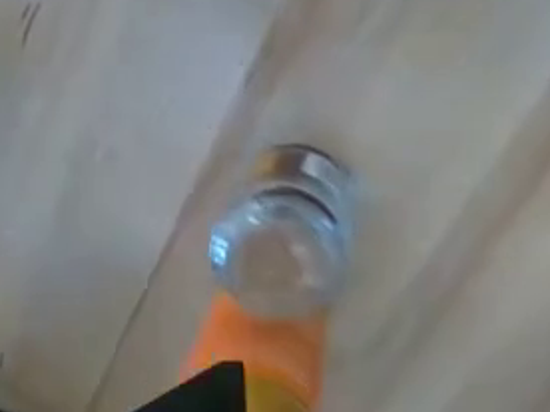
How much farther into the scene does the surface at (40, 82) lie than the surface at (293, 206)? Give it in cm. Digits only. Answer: 3.7
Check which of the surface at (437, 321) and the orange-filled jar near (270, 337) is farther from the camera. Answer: surface at (437, 321)
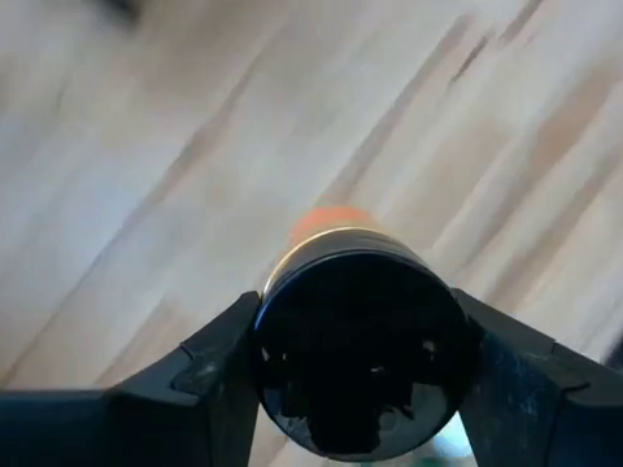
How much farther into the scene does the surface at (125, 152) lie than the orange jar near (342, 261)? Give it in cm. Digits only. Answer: 17.6
